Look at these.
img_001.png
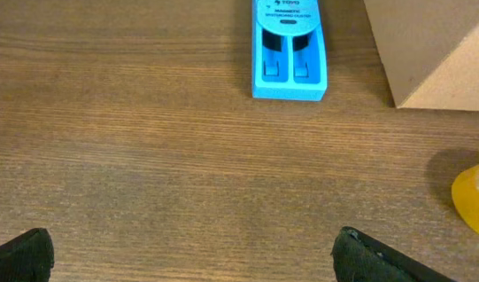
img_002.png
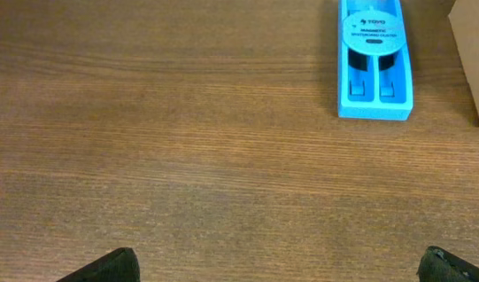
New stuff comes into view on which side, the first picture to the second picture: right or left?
Left
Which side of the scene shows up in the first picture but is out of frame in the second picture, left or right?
Right
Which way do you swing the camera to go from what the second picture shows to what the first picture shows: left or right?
Right
